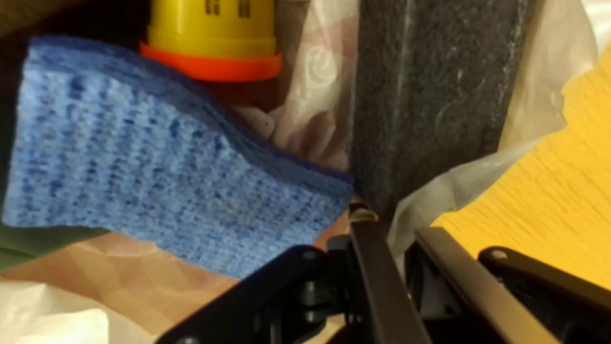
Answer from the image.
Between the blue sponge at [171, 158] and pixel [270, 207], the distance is 0.04 m.
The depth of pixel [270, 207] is 0.14 m.
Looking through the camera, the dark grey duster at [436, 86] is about 0.12 m away.
